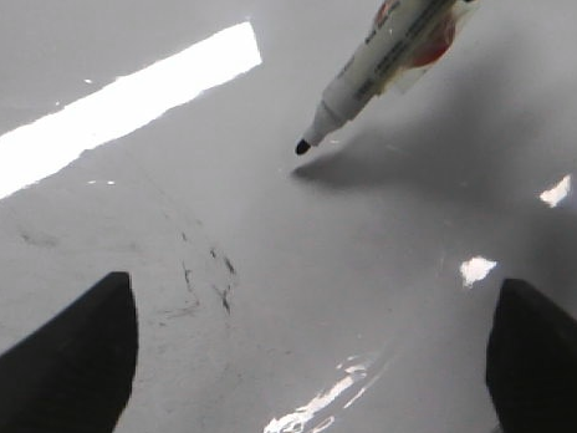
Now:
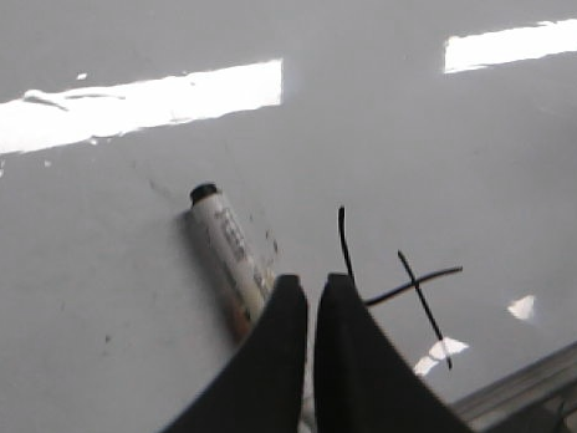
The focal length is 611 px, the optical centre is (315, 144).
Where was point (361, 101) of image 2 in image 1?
[298, 35]
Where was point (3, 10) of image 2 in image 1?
out of view
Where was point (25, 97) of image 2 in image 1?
out of view
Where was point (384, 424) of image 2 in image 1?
on the gripper
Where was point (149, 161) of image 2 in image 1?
[14, 206]
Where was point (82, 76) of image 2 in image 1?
out of view
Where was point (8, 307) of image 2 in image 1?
out of view
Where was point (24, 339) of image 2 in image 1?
out of view
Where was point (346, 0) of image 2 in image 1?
out of view
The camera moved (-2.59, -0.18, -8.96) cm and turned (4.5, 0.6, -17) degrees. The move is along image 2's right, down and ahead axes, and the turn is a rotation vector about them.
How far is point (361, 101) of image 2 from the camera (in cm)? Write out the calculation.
Match in image 1: (298, 35)
Lens distortion: small
With the camera's turn undone = (298, 35) rotated by (-4.5, -0.6, 17) degrees = (317, 82)
Disparity in x = 317 - 361 = -44 px
Pixels from centre = 317 - 315 = 2 px
Depth = (focal length * move right - pixels from centre * move ahead) / disparity = (611 * (-2.59) - 2 * (-8.96)) / (-44) = (-1582.49 - (-17.92)) / (-44) = -1564.57 / (-44) = 35.6 cm
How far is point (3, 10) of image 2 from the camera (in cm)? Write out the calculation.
Match in image 1: out of view, so can't triangulate
Depth by eye ≈ 28.1 cm
